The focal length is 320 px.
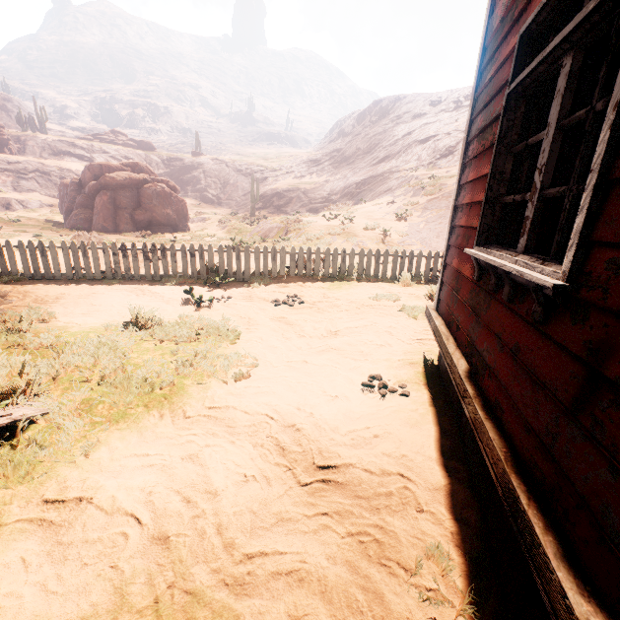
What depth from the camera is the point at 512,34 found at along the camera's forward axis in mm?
2402

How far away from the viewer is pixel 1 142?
37.7 m

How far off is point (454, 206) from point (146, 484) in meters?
4.00

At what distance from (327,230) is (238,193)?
37.4 meters

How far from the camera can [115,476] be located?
8.11ft

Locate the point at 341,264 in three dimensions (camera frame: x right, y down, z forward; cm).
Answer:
(92, -133, 920)

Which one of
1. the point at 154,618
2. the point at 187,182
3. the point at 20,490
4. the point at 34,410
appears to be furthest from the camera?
the point at 187,182

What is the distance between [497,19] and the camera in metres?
2.80

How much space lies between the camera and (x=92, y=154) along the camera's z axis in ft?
154

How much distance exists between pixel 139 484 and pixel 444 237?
53.6 ft

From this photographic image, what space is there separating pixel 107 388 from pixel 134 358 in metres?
0.96

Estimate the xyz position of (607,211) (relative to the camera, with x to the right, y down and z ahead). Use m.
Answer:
(1.07, -0.36, 1.13)

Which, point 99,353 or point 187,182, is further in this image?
point 187,182

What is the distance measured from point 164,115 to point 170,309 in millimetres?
88657

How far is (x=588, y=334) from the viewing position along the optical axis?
1.16 meters

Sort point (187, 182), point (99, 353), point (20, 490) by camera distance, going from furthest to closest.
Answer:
point (187, 182)
point (99, 353)
point (20, 490)

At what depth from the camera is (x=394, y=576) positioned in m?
1.88

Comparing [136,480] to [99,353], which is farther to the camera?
[99,353]

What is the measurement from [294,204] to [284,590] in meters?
43.0

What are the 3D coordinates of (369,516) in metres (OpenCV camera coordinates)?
(0.42, 1.47, 2.26)

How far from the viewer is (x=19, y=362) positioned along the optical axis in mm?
3810

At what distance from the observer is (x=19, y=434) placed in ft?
9.09

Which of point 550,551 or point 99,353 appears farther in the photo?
point 99,353
